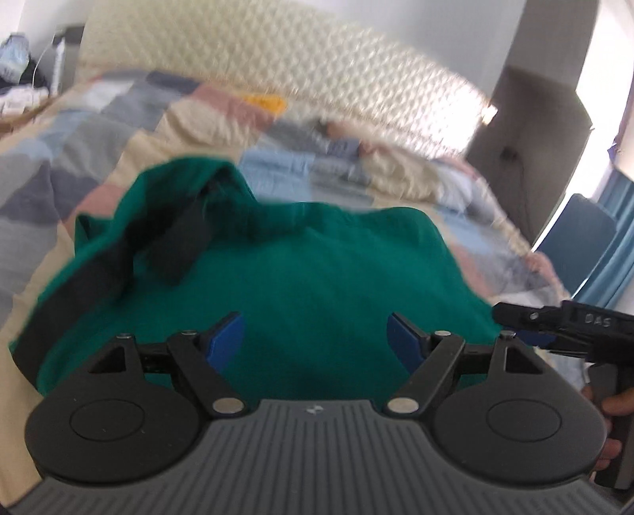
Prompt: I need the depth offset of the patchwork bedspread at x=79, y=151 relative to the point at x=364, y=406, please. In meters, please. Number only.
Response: 0.383

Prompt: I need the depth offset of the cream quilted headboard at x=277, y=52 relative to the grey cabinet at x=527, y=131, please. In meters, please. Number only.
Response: -0.374

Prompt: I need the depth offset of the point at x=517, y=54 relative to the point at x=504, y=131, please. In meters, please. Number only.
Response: -0.329

